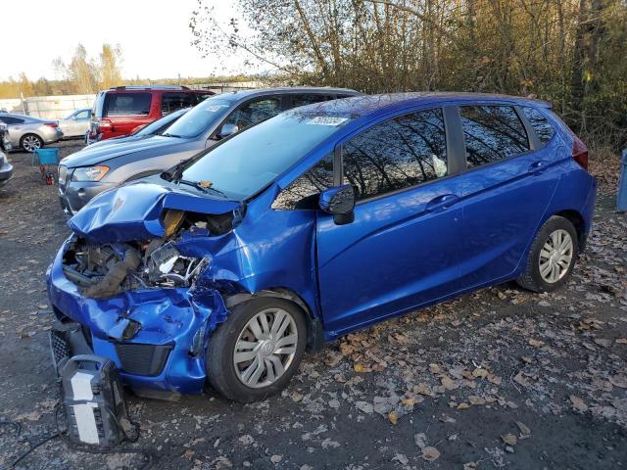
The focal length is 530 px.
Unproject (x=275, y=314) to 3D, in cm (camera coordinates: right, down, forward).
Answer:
(-23, 49, 321)

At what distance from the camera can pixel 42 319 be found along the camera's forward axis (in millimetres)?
4605

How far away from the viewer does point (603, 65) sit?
11.3m

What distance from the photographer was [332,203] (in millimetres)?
3178

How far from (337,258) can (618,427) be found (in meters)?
1.84

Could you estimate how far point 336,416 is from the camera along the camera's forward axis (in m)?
3.13

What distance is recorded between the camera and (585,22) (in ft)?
35.3

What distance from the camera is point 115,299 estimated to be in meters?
3.08

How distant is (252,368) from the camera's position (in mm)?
3176

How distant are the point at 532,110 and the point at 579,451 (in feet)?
9.50

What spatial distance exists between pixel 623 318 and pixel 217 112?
5.32m

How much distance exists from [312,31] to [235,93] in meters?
7.08

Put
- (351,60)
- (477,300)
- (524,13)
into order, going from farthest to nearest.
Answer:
(351,60) → (524,13) → (477,300)

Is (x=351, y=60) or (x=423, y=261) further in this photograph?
(x=351, y=60)

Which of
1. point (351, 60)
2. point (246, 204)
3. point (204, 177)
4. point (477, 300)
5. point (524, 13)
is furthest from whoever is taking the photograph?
point (351, 60)

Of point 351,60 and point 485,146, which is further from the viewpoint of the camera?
point 351,60

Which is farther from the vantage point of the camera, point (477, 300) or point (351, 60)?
point (351, 60)

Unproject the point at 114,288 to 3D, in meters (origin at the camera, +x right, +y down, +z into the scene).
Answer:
(-1.16, 0.31, 3.07)

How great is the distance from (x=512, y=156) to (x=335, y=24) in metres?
10.2

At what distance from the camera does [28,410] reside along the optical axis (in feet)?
10.7

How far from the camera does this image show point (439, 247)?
3764 mm

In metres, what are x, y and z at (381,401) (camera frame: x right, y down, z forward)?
(0.42, 1.03, 3.25)

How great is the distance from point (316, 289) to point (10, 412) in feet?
6.71
